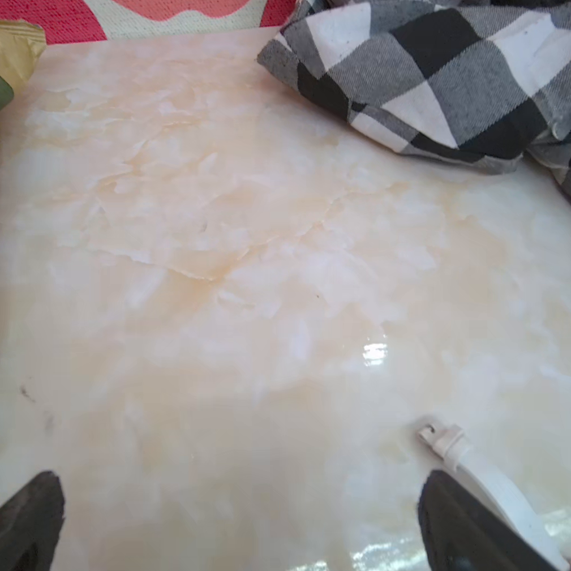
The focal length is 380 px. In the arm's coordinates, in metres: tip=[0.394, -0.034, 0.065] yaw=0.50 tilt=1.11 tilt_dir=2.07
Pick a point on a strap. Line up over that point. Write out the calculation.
Strap: at (490, 486)
Where the gripper would land: (248, 516)
Offset right in the image ≈ 0.090 m
Offset up in the image ≈ 0.009 m
Image right, in the arm's axes = (cos(yaw), sin(yaw)) = (cos(0.50), sin(0.50)) = (0.878, 0.479)
Image up, in the arm's axes = (-sin(yaw), cos(yaw)) = (-0.479, 0.878)
Move = offset right × image right + offset up × image up = 0.090 × (0.878, 0.479) + 0.009 × (-0.479, 0.878) = (0.075, 0.051) m
Target = tip + move = (0.394, -0.034) + (0.075, 0.051) = (0.469, 0.017) m
Length of the move = √(0.075² + 0.051²) = 0.091 m
Lined up before the move (within 0.02 m)? 0.091 ≥ 0.02, so no
